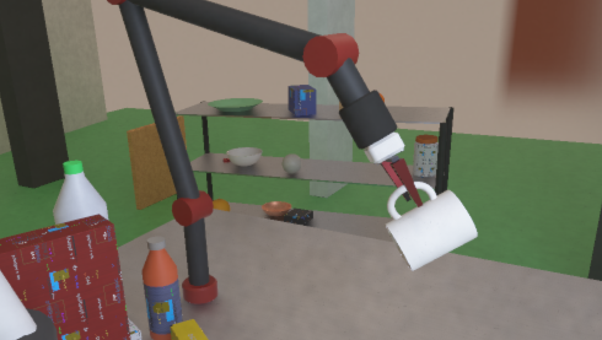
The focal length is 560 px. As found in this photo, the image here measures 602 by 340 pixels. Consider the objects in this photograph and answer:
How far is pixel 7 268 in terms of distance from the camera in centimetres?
63.7

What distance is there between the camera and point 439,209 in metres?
0.753

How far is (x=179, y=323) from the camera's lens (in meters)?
0.914

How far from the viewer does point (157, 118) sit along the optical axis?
38.96 inches

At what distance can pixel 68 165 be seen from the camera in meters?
0.882
